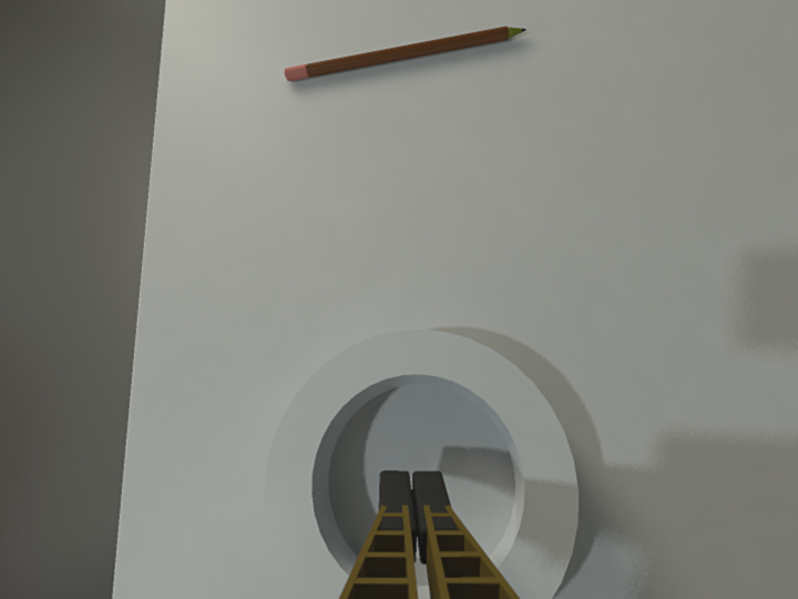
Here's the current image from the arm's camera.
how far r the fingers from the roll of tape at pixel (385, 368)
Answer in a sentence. From the end effector fingertips to the roll of tape it is 43 millimetres.
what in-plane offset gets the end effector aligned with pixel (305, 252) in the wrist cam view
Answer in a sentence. You point straight at pixel (305, 252) after moving 48 millimetres to the left and 83 millimetres up.
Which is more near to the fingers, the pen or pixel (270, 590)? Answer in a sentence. Measured against the pen and pixel (270, 590), the gripper tips sit closer to pixel (270, 590).
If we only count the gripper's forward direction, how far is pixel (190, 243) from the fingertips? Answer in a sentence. The axial distance from the jaws to pixel (190, 243) is 86 millimetres.
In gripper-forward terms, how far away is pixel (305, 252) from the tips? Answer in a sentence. Moving straight along its axis, the tool tip reaches the level of pixel (305, 252) after 75 millimetres.
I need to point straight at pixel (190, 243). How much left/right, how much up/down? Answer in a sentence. To aim the arm at pixel (190, 243), jog it 110 millimetres to the left and 88 millimetres up.
